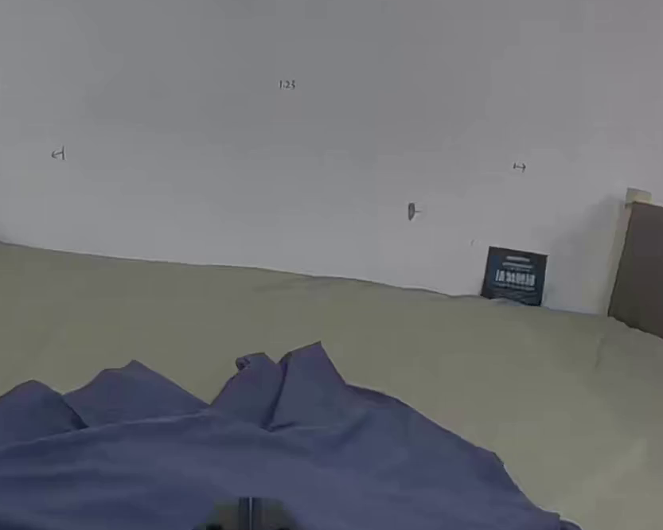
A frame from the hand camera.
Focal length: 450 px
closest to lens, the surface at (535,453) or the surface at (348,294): surface at (535,453)
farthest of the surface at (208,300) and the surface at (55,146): surface at (55,146)
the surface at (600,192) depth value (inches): 43.7
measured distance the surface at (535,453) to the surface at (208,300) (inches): 23.9
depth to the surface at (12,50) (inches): 40.3
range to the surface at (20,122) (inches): 42.3
